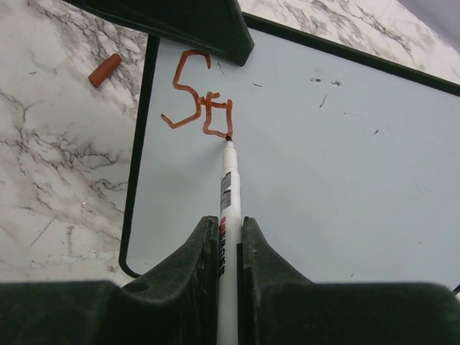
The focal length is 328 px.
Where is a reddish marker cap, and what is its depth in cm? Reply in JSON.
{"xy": [105, 70], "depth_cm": 32.8}
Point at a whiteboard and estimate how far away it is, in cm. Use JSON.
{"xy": [375, 165], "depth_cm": 21.3}
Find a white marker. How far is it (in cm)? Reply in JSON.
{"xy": [228, 185], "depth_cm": 16.0}
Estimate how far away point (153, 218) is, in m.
0.23
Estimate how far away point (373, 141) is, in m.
0.20
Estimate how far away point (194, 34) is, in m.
0.16
